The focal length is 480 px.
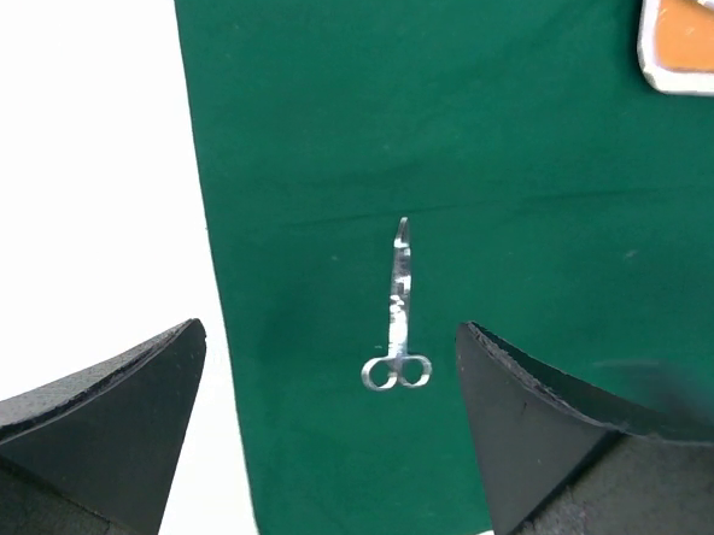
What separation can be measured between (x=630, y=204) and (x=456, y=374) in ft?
0.647

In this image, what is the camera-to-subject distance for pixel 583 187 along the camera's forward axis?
0.376m

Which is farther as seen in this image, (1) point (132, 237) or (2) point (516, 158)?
(2) point (516, 158)

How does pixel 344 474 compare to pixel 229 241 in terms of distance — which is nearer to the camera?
pixel 229 241

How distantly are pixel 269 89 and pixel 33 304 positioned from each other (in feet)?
0.711

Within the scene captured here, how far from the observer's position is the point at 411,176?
34.7 centimetres

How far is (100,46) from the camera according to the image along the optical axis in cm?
29.5

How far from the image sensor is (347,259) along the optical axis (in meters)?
0.350

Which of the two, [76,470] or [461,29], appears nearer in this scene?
[76,470]

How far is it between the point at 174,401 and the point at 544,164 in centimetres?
33.1

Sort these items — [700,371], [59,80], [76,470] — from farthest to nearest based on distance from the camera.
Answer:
[700,371], [59,80], [76,470]

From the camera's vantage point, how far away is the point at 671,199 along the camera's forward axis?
394 mm

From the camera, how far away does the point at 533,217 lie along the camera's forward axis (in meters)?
0.372

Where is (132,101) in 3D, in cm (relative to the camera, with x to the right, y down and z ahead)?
(-14.6, -10.7, 30.4)

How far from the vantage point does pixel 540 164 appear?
365 mm

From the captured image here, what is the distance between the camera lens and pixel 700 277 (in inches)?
16.31

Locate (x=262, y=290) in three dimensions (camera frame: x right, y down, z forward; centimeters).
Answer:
(-6.9, 1.7, 34.2)

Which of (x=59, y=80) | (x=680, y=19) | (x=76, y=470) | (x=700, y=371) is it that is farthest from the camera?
(x=700, y=371)

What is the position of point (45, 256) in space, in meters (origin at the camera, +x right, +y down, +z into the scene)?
(-0.209, -0.008, 0.311)

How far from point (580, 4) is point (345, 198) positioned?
0.223 meters

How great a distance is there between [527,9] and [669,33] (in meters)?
0.118

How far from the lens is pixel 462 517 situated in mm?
410

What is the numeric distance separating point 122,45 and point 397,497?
0.393m
